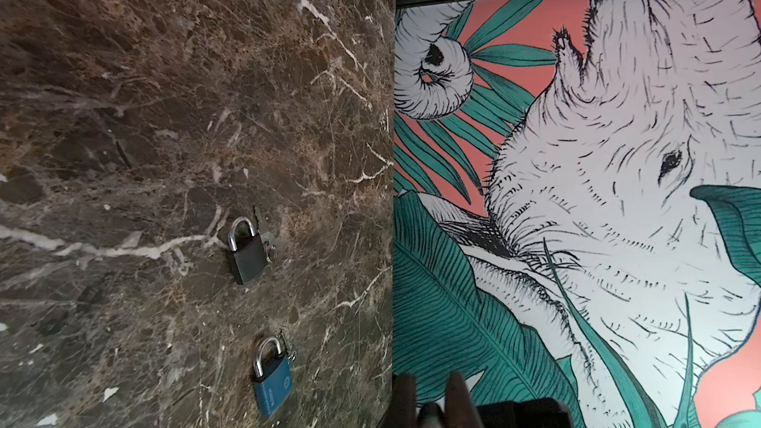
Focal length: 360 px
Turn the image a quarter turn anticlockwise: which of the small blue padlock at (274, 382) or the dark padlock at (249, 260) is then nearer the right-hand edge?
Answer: the small blue padlock
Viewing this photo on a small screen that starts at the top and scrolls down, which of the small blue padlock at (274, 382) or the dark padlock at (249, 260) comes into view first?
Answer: the dark padlock
